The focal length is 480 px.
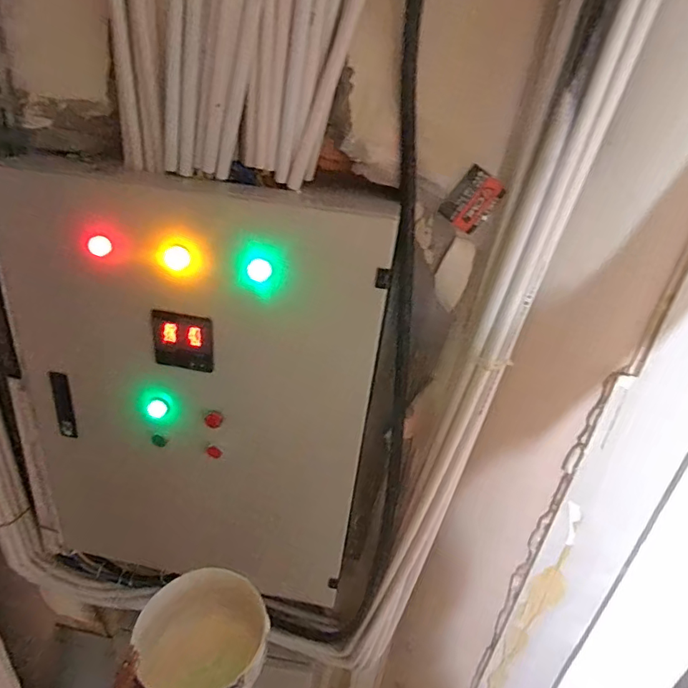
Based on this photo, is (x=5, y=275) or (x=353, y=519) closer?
(x=5, y=275)

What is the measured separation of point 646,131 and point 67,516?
1.22m

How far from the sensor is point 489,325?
0.67 m

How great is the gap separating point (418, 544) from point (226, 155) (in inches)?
28.55

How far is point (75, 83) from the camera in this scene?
0.82 metres

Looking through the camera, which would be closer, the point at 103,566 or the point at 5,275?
the point at 5,275

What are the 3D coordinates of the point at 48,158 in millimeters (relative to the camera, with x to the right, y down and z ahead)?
(-457, -285, 725)

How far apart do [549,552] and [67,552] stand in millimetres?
995

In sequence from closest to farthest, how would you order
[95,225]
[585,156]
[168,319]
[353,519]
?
[585,156]
[168,319]
[95,225]
[353,519]

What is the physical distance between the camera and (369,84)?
0.64m

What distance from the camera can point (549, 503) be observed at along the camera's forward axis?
77.5cm

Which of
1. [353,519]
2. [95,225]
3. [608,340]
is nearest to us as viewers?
[608,340]

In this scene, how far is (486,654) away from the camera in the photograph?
36.95 inches

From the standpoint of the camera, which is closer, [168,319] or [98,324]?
[168,319]

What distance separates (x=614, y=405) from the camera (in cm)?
67.1

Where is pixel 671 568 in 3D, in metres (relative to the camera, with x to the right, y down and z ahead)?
(0.581, 0.400, 0.868)

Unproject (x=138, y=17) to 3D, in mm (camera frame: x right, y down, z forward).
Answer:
(-260, -412, 601)

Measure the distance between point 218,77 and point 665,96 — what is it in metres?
0.53

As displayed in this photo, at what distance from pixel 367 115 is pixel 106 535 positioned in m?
1.02

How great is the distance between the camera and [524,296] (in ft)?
2.10

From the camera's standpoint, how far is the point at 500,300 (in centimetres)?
64.6

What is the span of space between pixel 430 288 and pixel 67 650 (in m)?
1.45

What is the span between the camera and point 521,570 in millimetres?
836
